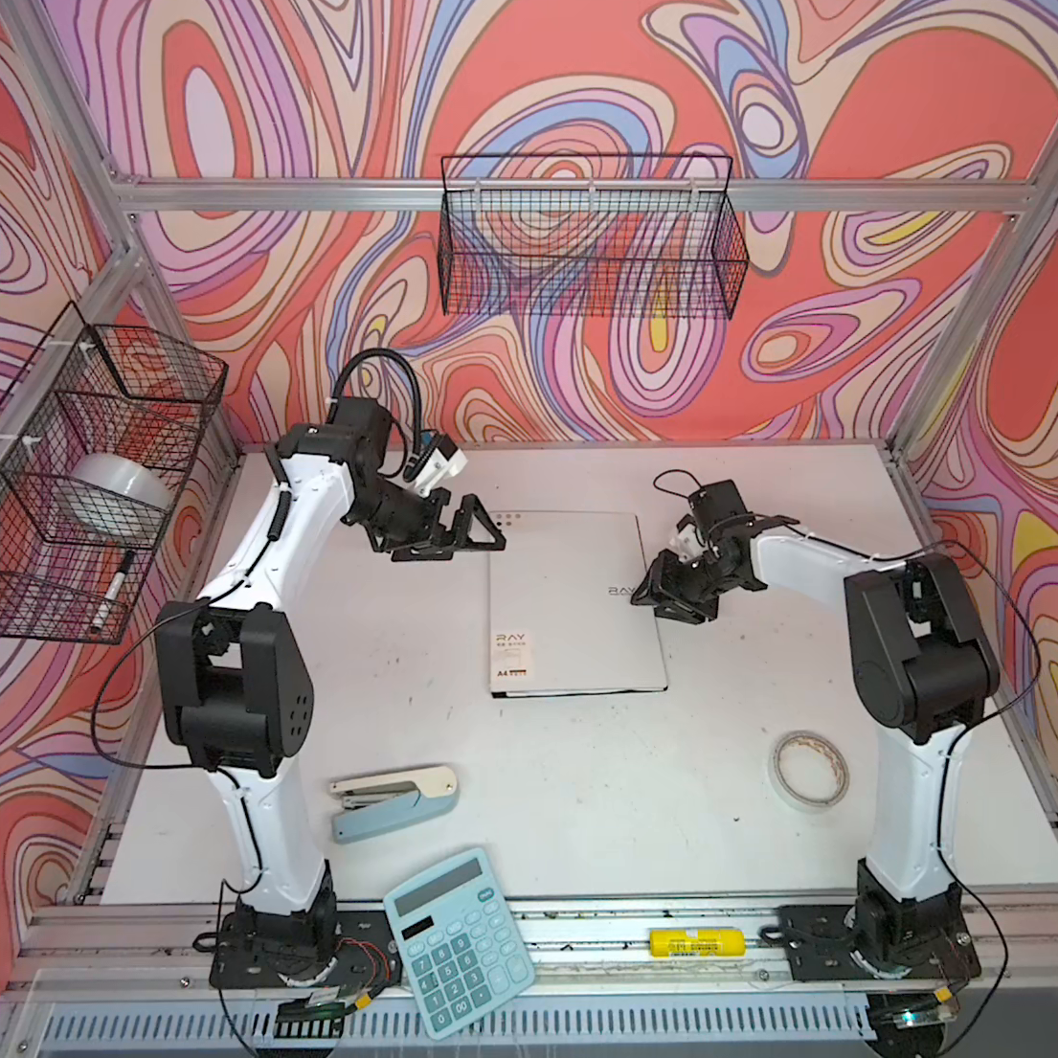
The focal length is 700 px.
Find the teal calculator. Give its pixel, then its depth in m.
(462, 952), 0.726 m
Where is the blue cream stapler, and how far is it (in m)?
(386, 803), 0.822 m
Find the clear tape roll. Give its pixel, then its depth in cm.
(780, 788), 84.6 cm
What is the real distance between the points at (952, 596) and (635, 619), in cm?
48.5
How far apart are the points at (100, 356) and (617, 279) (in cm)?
69.8
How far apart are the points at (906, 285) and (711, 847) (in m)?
0.850
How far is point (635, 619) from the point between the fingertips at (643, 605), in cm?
2.4
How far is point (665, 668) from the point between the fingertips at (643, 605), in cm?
10.1
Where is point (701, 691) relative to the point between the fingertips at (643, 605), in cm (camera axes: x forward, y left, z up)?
-7.1, -6.6, -10.7
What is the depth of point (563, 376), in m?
1.179
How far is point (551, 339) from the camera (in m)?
1.128
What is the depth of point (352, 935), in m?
0.745
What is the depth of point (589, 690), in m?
0.932
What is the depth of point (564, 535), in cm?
110.2
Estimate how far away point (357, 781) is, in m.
0.827
